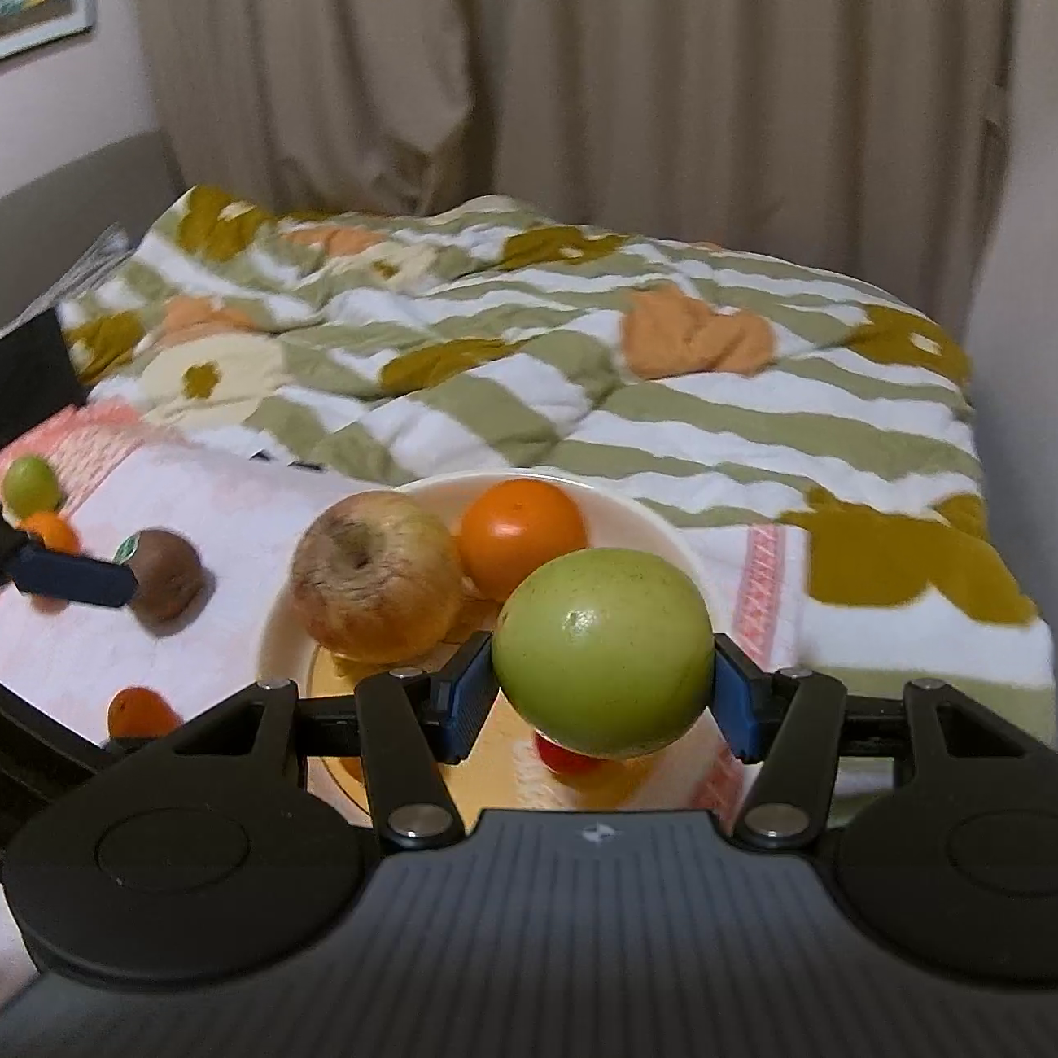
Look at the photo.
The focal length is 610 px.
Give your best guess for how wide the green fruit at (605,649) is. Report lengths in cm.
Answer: roughly 4.7 cm
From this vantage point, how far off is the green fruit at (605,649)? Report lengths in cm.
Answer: roughly 11.4 cm
